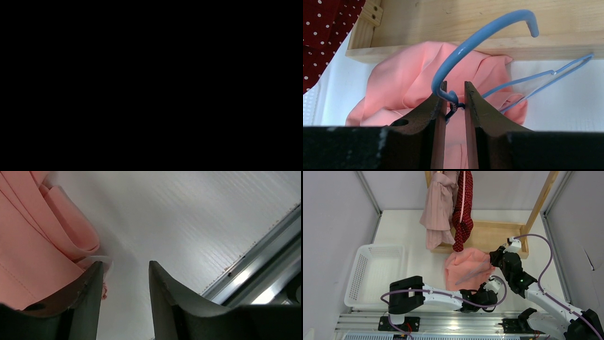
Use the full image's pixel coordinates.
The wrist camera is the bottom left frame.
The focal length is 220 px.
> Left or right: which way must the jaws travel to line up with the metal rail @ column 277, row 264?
right
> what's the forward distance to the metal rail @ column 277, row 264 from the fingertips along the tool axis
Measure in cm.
1.7 cm
